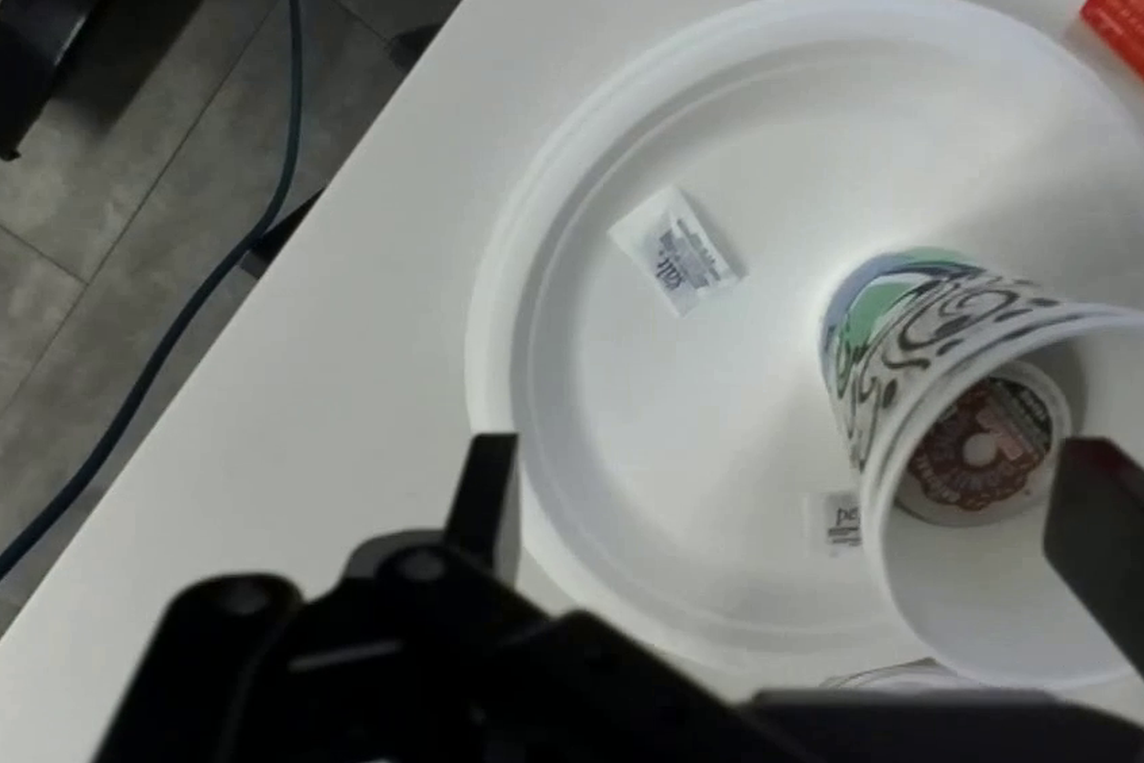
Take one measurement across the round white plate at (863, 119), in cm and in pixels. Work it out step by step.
Physical size ≈ 22.7 cm
Edges: (577, 599), (1023, 26)
Size in pixels = √((1023 - 577)² + (599 - 26)²) = 726 px
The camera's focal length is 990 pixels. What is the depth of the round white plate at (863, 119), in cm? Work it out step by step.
Depth = focal length · physical size / size in pixels = 990 · 22.7 / 726 = 31.0 cm
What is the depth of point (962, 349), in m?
0.218
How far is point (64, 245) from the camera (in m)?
1.222
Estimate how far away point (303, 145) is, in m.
1.191
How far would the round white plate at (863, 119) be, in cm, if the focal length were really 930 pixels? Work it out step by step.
Depth = focal length · physical size / size in pixels = 930 · 22.7 / 726 = 29.1 cm
